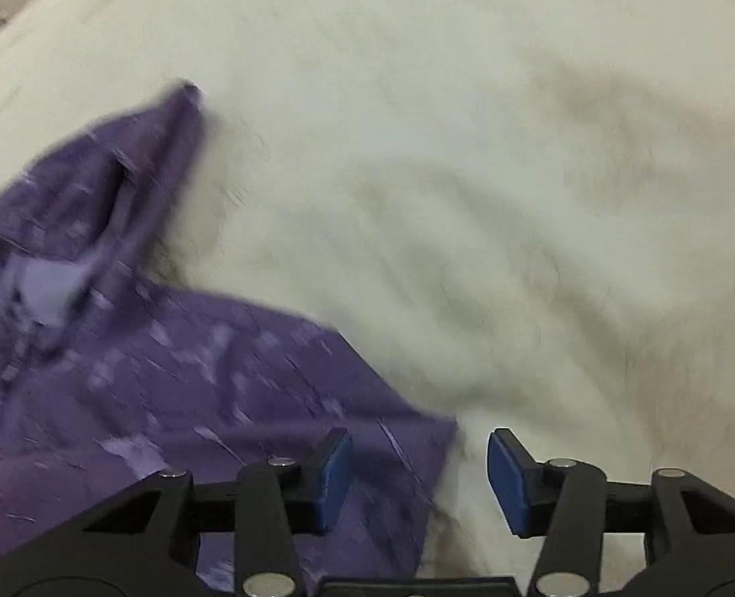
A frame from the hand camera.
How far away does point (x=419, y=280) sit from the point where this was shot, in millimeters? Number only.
236
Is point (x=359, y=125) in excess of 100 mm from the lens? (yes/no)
Yes
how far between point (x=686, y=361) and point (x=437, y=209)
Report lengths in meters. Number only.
0.146
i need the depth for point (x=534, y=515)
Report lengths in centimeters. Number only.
9.0
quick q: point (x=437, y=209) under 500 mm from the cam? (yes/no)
Yes
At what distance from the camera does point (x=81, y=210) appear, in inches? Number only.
10.8
